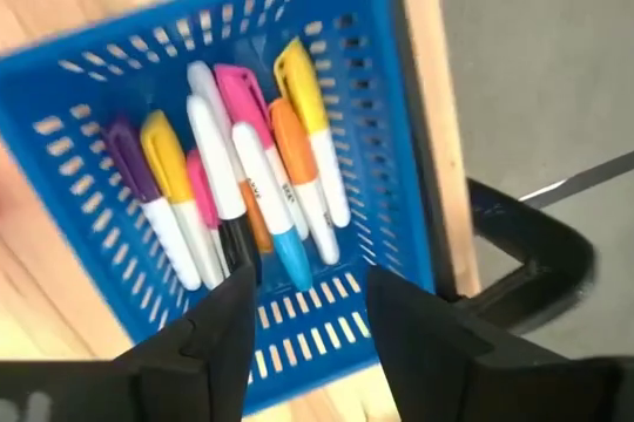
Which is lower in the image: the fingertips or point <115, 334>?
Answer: point <115, 334>
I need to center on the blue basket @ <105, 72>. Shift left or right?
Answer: left
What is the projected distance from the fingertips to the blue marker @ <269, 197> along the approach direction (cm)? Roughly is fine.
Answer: 6
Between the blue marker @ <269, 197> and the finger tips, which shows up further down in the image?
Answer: the finger tips
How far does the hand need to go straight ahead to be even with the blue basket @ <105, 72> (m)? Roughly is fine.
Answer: 0.04
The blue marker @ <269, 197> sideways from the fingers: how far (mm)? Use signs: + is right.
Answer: -13
